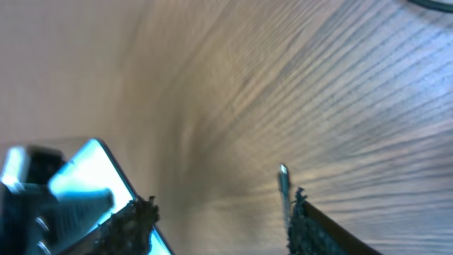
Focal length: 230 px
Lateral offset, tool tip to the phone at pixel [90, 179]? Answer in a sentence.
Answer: Measured left/right from the fingertips, the phone at pixel [90, 179] sits 133 mm left.
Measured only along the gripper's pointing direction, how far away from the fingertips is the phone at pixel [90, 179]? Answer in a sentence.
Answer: Looking down the gripper's axis, the fingertips are behind the phone at pixel [90, 179] by 111 mm.
